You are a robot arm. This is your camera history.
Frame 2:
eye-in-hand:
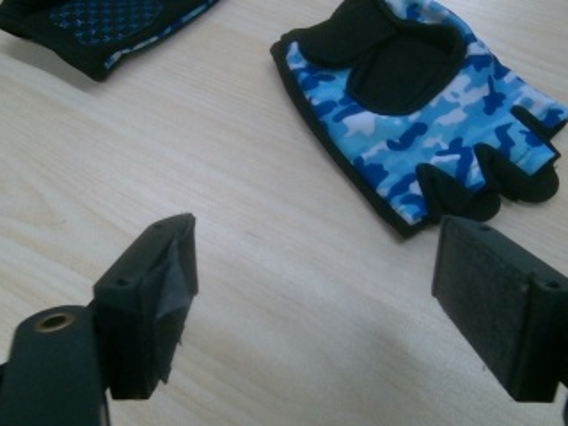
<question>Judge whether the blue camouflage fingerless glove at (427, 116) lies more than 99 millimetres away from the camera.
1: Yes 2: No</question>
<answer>1</answer>
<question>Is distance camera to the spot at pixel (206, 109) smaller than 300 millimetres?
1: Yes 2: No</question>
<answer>1</answer>
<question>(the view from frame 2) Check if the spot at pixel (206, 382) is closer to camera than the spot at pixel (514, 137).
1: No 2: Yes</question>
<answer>2</answer>
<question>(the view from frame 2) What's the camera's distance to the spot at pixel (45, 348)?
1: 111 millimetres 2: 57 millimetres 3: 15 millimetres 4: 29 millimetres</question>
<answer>2</answer>
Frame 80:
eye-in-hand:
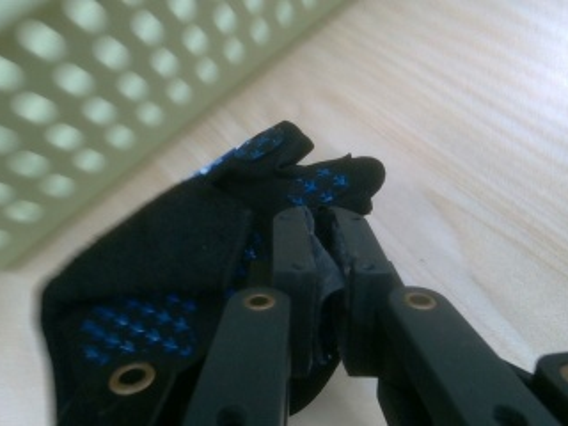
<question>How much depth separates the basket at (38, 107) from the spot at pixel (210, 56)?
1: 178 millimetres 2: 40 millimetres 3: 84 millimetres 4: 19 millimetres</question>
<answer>2</answer>
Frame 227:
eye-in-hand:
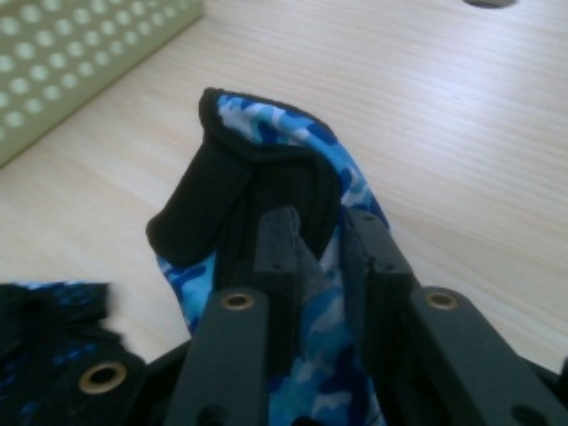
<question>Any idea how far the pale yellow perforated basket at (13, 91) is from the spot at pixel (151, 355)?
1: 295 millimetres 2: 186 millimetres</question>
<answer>2</answer>
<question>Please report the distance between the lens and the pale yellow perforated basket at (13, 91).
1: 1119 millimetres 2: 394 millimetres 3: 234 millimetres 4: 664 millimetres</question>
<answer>3</answer>
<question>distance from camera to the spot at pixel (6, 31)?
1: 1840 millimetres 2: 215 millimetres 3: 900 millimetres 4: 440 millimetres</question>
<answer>2</answer>
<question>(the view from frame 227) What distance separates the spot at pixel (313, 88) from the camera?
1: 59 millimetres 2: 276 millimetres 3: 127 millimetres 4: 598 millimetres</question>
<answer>2</answer>
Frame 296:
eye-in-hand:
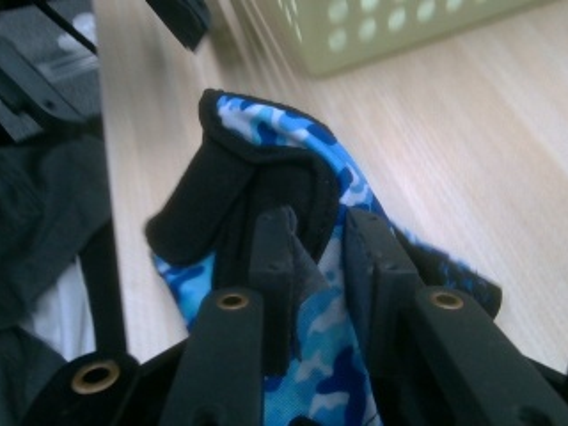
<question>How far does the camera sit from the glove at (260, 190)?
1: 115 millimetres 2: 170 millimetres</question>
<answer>1</answer>
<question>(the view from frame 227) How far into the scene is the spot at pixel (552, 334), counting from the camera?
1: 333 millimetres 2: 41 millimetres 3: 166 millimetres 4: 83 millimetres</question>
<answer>3</answer>
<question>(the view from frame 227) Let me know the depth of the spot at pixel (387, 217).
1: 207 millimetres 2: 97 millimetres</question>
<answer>1</answer>
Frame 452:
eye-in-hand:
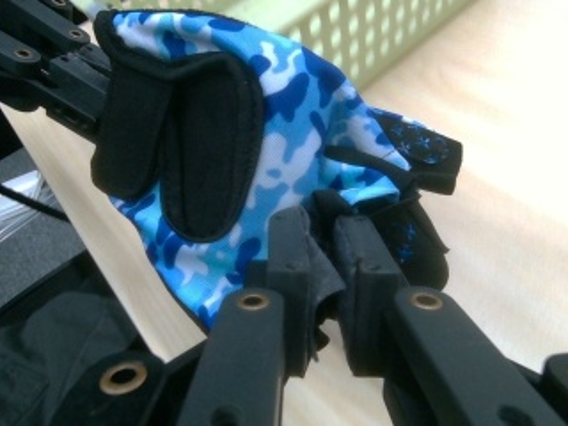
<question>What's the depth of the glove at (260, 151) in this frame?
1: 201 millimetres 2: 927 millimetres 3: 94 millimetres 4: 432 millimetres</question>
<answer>3</answer>
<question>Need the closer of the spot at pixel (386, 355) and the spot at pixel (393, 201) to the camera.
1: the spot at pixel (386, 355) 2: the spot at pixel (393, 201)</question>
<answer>1</answer>
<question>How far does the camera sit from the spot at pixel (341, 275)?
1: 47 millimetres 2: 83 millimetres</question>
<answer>2</answer>
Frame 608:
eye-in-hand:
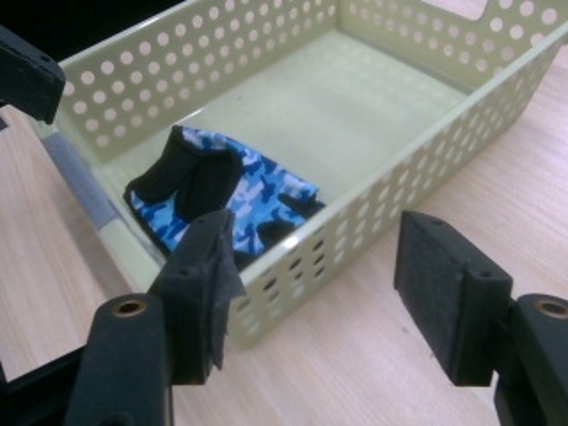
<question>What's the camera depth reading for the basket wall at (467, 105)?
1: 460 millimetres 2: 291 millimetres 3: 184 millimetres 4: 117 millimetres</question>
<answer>3</answer>
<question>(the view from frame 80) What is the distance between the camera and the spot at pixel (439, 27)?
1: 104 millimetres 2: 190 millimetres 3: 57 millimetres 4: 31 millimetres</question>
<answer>2</answer>
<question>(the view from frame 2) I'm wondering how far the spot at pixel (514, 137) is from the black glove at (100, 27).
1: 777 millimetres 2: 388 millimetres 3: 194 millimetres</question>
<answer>3</answer>
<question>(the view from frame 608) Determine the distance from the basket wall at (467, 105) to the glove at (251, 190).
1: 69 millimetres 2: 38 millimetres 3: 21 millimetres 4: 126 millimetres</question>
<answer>4</answer>
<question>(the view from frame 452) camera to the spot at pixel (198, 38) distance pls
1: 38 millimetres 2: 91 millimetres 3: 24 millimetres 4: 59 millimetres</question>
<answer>2</answer>
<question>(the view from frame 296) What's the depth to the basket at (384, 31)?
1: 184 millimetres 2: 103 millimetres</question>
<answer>1</answer>
